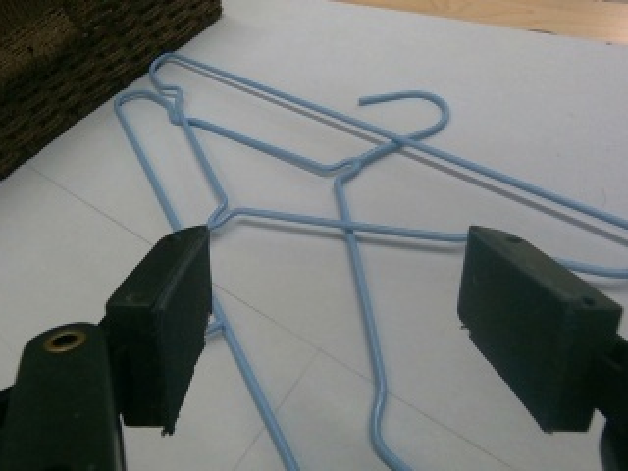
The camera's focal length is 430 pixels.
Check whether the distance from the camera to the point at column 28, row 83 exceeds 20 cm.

yes

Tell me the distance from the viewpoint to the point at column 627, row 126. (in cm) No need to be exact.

about 26 cm

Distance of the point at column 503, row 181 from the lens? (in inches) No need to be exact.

about 10 in

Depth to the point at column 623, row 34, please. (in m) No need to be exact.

about 0.34 m

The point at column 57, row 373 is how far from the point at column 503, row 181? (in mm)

about 241 mm

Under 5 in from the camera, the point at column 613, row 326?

yes

